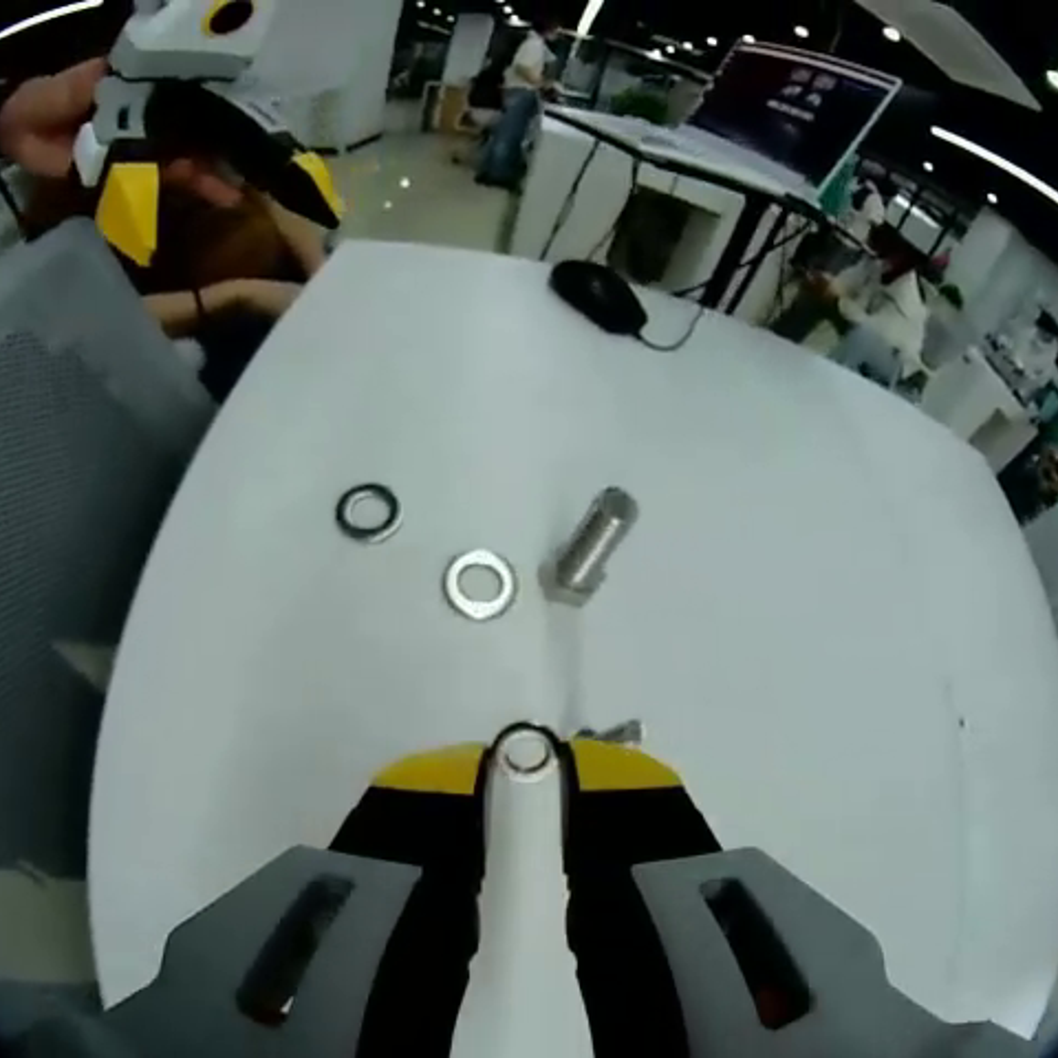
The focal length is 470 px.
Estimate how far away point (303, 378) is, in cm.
28.5
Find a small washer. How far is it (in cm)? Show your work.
Pixel: (479, 560)
Edges: (454, 559), (504, 609)
Apparent span = √((504 - 454)² + (609 - 559)²) = 71 px
Physical span ≈ 3.5 cm
Depth = focal length × physical span / apparent span = 470 × 3.5 / 71 = 23.2 cm
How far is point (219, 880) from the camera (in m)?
0.13
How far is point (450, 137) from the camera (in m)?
3.59
